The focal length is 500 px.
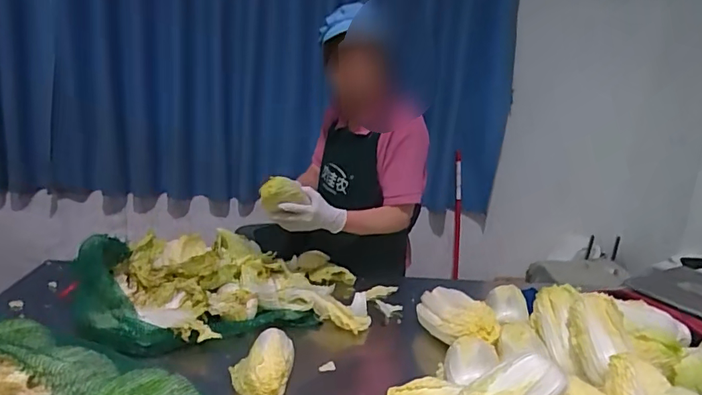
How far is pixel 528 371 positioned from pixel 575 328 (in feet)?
0.83

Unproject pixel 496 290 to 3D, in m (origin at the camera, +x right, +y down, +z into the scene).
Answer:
(0.350, 0.223, 1.189)

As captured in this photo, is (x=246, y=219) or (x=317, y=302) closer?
(x=317, y=302)

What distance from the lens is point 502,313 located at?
1086 mm

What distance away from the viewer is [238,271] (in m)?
1.12

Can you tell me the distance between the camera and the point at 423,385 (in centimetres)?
81.7

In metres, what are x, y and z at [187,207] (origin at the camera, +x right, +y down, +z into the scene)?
(-0.614, 0.039, 1.858)

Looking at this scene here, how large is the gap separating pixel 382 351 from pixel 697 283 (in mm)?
809

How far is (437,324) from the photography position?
1048 millimetres

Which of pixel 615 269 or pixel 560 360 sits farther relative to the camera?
pixel 615 269

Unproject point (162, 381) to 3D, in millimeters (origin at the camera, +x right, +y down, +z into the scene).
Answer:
(-232, 227, 611)

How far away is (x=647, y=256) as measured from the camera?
2046 millimetres

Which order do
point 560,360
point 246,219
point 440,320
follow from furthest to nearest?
1. point 246,219
2. point 440,320
3. point 560,360

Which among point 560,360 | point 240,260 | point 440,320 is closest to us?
point 560,360

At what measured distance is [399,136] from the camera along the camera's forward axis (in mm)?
1253

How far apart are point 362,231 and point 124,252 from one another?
57.5 centimetres

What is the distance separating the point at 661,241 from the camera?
2.02m

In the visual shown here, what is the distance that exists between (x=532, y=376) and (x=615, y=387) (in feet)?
0.56

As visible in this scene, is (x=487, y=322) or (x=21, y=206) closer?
(x=487, y=322)

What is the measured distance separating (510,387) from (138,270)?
78.5 cm

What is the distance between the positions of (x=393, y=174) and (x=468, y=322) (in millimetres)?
439

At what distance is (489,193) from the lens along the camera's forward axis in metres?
2.15

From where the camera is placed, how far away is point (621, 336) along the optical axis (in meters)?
0.84
